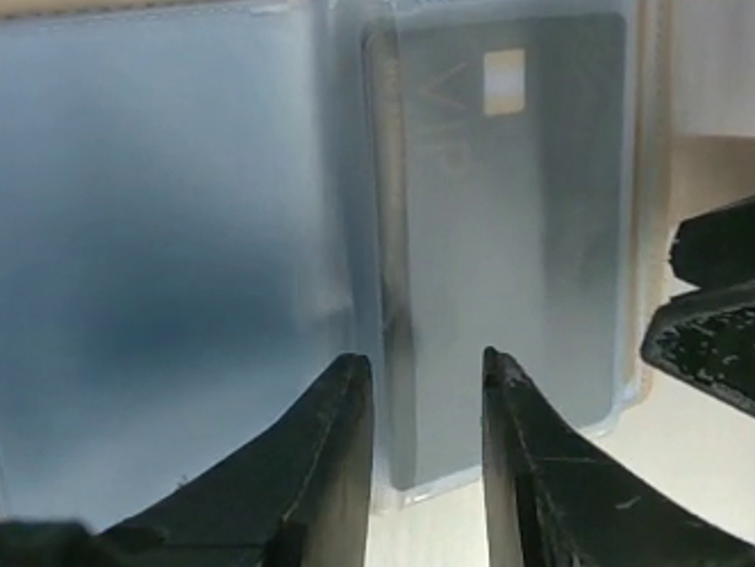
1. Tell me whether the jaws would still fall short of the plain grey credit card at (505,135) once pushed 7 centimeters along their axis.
no
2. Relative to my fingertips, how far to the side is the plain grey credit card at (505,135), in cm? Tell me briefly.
Around 1.5 centimeters right.
